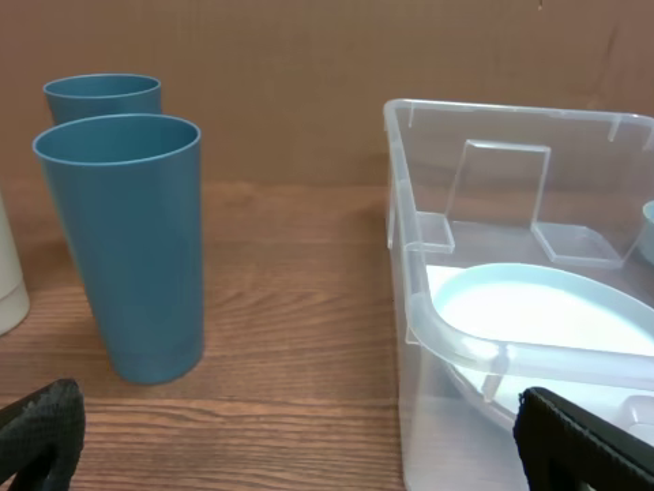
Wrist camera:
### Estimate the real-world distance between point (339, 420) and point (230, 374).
Roughly 3.3 in in a straight line.

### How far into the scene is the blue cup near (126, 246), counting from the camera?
Depth: 9.1 in.

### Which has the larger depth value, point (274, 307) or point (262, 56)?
Point (262, 56), it's more distant.

